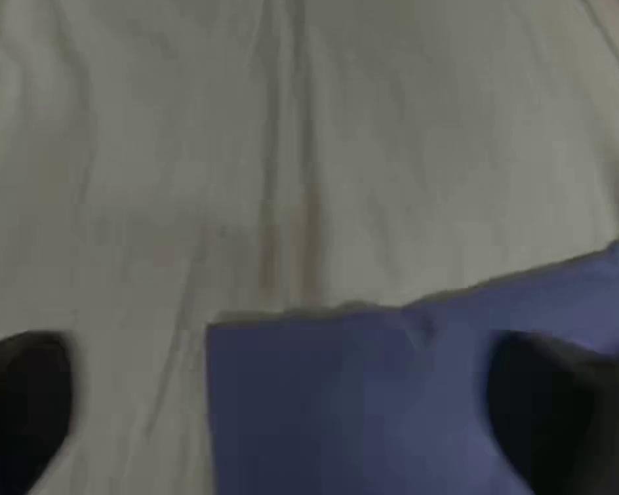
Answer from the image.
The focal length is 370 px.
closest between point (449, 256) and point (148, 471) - point (148, 471)
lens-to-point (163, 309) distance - 7.2 inches
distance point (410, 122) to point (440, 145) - 1.1 inches
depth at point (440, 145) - 9.9 inches
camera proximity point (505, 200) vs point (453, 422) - point (453, 422)
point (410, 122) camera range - 9.9 inches
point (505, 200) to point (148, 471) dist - 10.8 inches
